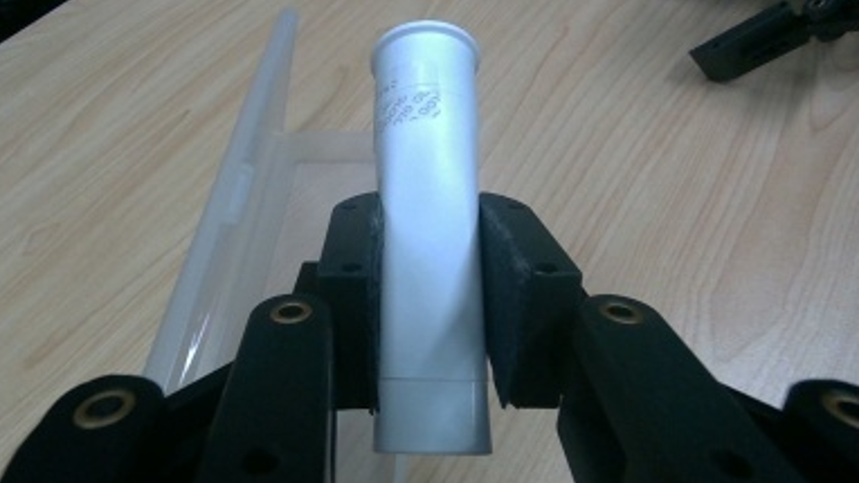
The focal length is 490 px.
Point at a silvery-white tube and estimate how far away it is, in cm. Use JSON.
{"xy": [432, 380], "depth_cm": 8.9}
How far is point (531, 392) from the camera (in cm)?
8.0
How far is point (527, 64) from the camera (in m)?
0.267
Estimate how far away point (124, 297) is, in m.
0.219
